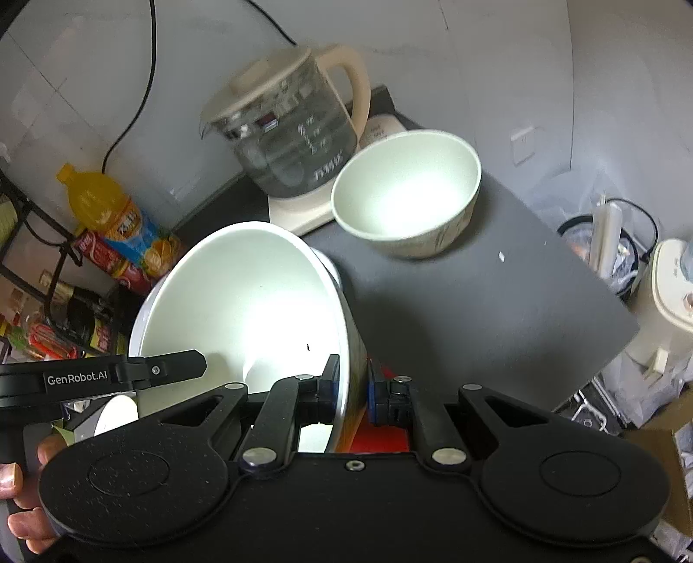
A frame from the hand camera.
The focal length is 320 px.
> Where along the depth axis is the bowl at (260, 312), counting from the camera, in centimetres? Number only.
18.8
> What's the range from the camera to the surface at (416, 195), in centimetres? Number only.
35.8
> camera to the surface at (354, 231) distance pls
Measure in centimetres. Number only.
28.3
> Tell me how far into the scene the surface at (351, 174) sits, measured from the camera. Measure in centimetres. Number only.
34.0
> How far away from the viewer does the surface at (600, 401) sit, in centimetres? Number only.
52.8
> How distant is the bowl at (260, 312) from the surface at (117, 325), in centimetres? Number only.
42.9
